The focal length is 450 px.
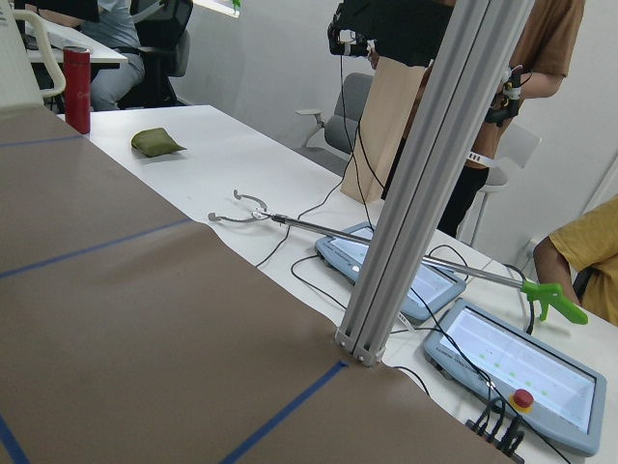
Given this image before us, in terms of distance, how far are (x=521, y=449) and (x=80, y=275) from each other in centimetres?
71.0

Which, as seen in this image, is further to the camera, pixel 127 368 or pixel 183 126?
pixel 183 126

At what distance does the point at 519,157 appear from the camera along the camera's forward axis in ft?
6.333

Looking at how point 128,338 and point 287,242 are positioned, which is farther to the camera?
point 287,242

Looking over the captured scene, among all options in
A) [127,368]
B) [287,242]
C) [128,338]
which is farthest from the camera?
[287,242]

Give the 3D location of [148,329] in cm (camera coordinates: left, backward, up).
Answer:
(21.3, -58.6, -12.9)

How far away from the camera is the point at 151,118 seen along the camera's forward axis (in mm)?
1495

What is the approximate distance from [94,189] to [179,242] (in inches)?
8.84

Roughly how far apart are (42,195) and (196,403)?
0.516m

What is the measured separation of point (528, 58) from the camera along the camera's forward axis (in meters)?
1.405

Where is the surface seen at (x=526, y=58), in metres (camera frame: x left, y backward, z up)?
(-0.682, -1.403, 0.542)

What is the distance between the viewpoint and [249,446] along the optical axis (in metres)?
0.479

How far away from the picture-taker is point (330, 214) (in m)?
1.208

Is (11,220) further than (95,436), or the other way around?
(11,220)

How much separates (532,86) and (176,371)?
53.19 inches

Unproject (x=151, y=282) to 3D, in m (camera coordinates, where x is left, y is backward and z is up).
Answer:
(0.237, -0.664, -0.078)

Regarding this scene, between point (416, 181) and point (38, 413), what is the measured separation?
466 millimetres

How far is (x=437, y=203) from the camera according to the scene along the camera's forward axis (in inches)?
19.22

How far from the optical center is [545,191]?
220.3 cm

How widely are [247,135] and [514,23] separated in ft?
4.110

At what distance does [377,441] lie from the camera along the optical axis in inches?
20.51

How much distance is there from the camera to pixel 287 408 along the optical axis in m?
0.530

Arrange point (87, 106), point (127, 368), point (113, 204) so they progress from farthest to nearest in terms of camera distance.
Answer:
1. point (87, 106)
2. point (113, 204)
3. point (127, 368)
